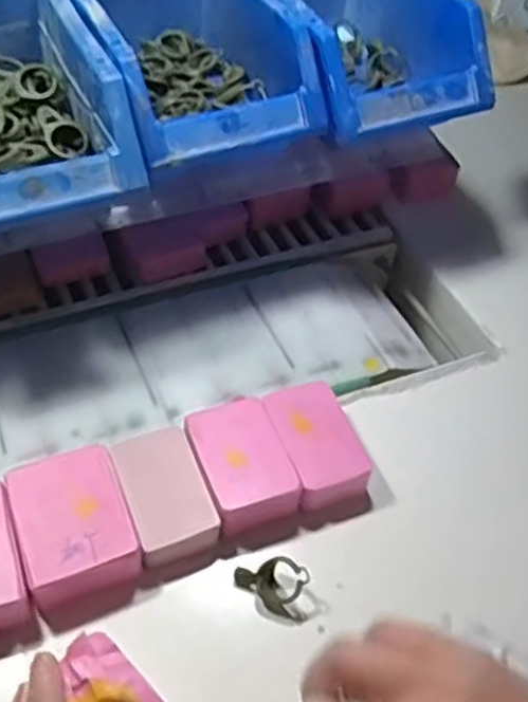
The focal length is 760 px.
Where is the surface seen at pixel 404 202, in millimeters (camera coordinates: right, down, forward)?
(118, -125, 638)

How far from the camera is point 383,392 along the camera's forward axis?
51.3 centimetres

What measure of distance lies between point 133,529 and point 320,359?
180mm

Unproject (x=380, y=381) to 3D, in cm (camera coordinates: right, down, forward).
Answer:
(7.9, 2.0, 52.0)

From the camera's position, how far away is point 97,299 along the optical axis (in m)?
0.55

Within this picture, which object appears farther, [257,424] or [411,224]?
[411,224]

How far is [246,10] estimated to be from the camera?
49.9cm

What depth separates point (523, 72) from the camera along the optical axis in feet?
2.63

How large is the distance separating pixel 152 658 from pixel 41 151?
0.934 feet

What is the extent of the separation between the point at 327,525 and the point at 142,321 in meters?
0.19

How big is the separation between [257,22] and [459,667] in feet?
1.30

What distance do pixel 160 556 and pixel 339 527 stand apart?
0.10m

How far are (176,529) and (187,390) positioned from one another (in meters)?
0.10

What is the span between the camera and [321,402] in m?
0.47

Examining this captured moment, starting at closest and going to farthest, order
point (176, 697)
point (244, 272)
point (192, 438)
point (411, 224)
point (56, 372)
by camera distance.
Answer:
point (176, 697)
point (192, 438)
point (56, 372)
point (244, 272)
point (411, 224)

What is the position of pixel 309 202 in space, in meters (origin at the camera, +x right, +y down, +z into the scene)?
(0.038, -0.124, 0.632)

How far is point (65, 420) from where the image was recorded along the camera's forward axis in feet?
1.53

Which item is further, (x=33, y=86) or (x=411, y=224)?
(x=411, y=224)

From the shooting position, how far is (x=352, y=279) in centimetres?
58.2

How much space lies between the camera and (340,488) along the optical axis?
44.1 cm

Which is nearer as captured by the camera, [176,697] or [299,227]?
[176,697]

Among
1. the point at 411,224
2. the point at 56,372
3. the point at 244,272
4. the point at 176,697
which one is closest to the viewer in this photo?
the point at 176,697

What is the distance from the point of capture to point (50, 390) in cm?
48.0
